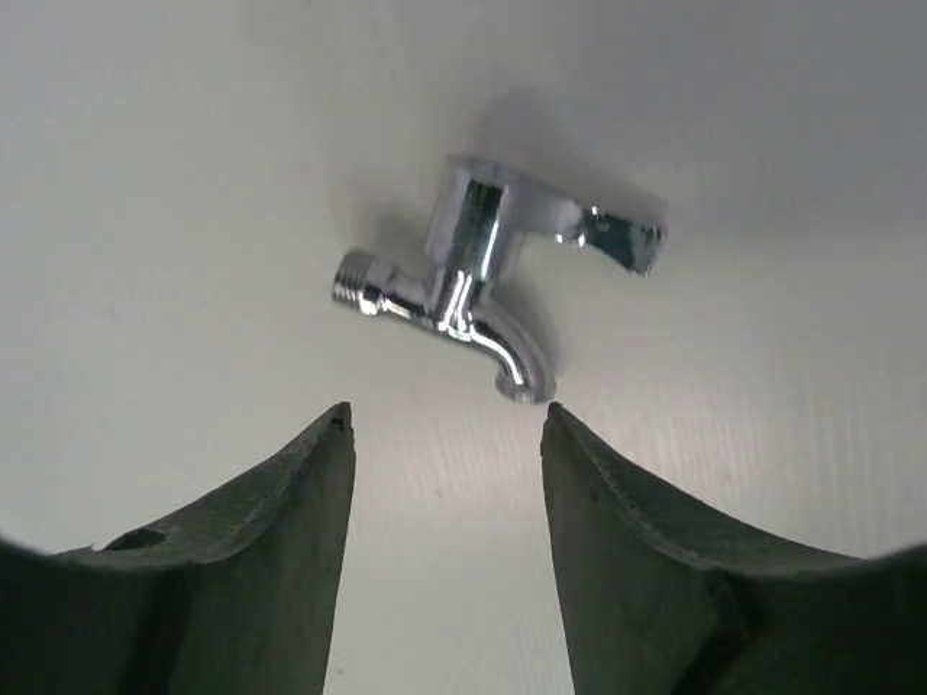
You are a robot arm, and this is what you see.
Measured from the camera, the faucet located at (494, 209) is 17.6 centimeters away.
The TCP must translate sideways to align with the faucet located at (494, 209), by 1.3 centimeters to the right.
